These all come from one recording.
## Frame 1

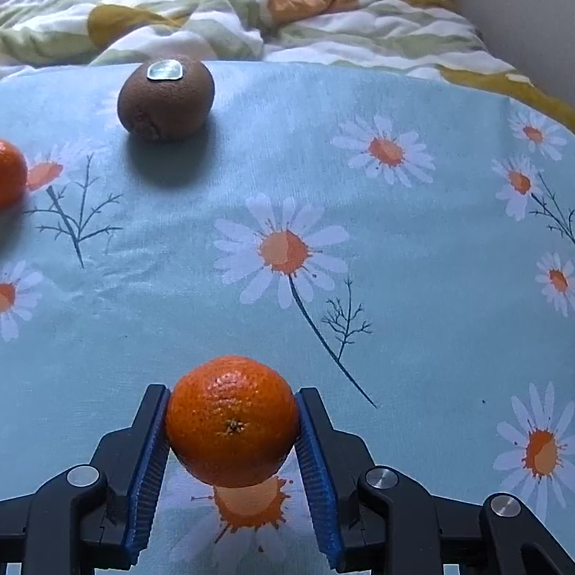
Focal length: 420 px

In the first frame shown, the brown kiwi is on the left.
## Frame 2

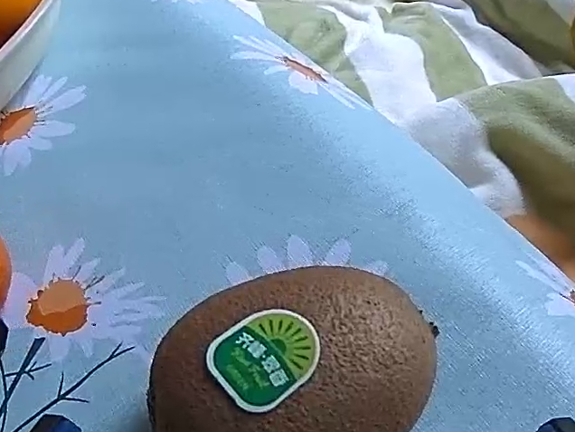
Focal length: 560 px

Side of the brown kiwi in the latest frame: right.
